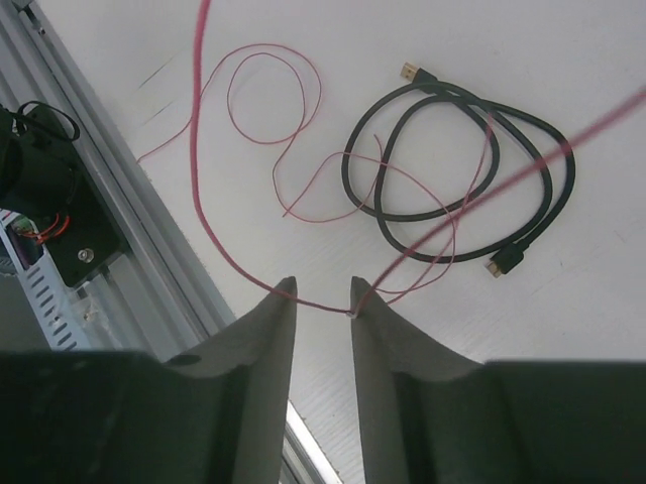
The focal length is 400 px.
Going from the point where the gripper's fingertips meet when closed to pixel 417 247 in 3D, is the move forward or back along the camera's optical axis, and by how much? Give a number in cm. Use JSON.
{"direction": "forward", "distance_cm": 15.9}

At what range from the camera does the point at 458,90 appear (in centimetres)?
31.2

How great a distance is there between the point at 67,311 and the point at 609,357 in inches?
17.68

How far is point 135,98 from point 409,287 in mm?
331

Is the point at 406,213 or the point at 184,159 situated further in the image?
the point at 184,159

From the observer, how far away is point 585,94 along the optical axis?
0.30 metres

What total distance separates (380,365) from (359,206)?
25.2cm

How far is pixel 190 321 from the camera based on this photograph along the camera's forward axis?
341 millimetres

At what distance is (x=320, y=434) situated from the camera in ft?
0.98

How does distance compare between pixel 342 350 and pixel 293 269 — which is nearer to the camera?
pixel 342 350

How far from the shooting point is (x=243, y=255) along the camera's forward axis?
0.34m

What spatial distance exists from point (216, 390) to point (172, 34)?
0.45 m

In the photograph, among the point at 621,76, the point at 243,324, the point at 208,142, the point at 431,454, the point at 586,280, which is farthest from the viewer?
the point at 208,142

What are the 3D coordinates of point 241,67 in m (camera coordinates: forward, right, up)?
(0.376, -0.079, 0.173)

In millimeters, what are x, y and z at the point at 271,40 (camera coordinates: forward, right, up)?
(374, -51, 197)

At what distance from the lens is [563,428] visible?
0.098 ft

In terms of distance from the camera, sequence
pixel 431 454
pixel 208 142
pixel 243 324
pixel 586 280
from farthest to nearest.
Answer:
pixel 208 142
pixel 586 280
pixel 243 324
pixel 431 454

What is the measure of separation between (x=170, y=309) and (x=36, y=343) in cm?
14.8

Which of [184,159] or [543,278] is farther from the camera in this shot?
[184,159]

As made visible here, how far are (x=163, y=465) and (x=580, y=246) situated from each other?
31.8 cm

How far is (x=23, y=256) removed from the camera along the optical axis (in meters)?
0.39

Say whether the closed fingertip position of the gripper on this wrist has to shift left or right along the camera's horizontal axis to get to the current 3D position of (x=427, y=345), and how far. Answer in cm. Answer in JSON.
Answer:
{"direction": "right", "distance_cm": 2.4}

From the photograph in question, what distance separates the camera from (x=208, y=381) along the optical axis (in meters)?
0.04

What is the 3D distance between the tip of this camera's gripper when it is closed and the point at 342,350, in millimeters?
171

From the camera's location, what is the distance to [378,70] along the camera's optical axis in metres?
0.34

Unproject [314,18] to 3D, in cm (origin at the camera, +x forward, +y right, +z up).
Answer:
(36.8, -0.9, 21.5)

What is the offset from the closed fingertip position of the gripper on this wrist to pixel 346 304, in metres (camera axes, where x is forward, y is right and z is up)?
(0.163, 0.019, -0.028)
